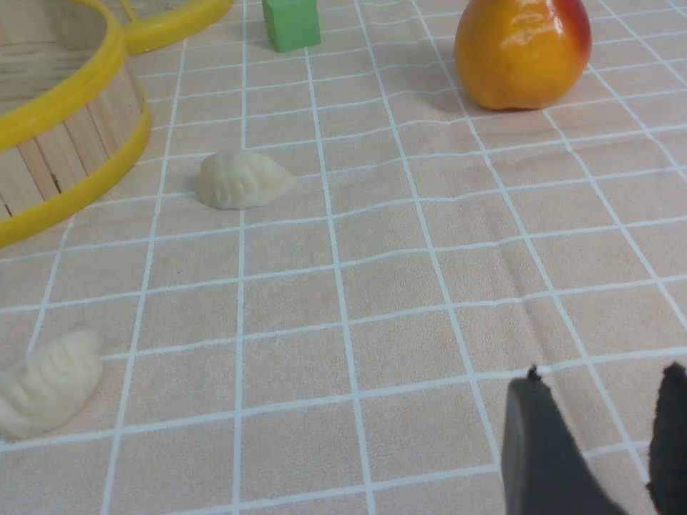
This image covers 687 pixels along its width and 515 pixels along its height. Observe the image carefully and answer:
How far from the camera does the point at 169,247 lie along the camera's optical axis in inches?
13.86

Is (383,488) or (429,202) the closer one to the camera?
(383,488)

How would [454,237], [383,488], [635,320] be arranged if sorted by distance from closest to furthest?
[383,488], [635,320], [454,237]

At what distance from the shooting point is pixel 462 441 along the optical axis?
0.814ft

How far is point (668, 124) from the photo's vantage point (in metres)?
0.40

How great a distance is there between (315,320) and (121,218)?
5.75 inches

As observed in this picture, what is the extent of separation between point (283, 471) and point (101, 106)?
9.39 inches

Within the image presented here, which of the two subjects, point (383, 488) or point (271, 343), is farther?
point (271, 343)

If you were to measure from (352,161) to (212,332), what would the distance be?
5.91 inches

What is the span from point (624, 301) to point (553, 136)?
13.9 cm

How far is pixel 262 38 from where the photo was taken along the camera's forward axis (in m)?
0.53

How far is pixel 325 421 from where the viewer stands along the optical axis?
0.26 meters

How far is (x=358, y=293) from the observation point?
0.31m

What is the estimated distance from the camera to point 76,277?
0.34 meters

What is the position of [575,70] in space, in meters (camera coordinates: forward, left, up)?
(0.393, -0.139, 0.112)

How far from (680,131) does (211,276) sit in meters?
0.29

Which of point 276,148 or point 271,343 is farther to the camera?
point 276,148

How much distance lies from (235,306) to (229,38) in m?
0.30

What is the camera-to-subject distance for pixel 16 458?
262 millimetres

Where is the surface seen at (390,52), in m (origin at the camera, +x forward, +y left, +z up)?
(0.500, -0.036, 0.157)

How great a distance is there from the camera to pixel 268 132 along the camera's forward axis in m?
0.43

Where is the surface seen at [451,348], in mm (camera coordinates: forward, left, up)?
(282, -47, -40)

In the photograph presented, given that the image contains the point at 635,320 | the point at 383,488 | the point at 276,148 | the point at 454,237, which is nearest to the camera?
the point at 383,488
